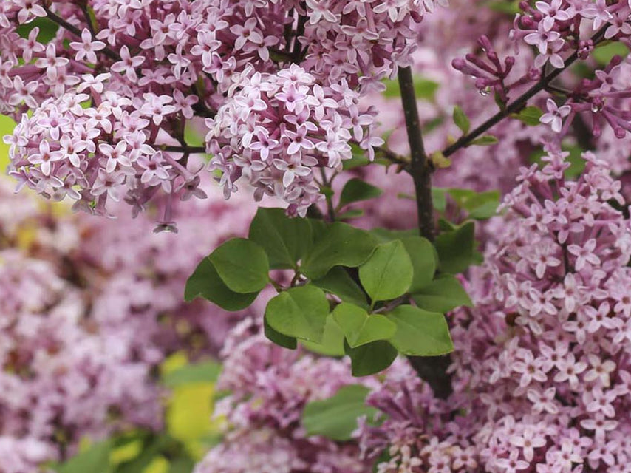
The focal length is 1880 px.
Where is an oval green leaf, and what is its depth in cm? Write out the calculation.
Position in the image: (420, 332)
Endpoints: (385, 314), (452, 349)
Apparent size = √((452 - 385)² + (349 - 314)²) = 76 px
Actual size ≈ 2.8 cm
Depth = focal length × actual size / apparent size = 1880 × 2.8 / 76 = 69.3 cm
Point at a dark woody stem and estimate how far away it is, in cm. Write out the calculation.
Position in the image: (427, 222)
Endpoints: (406, 66), (441, 397)
Apparent size = √((441 - 406)² + (397 - 66)²) = 333 px
Actual size ≈ 13.4 cm
Depth = focal length × actual size / apparent size = 1880 × 13.4 / 333 = 75.7 cm
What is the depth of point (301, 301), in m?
0.683
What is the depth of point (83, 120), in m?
0.665
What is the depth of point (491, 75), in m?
0.722
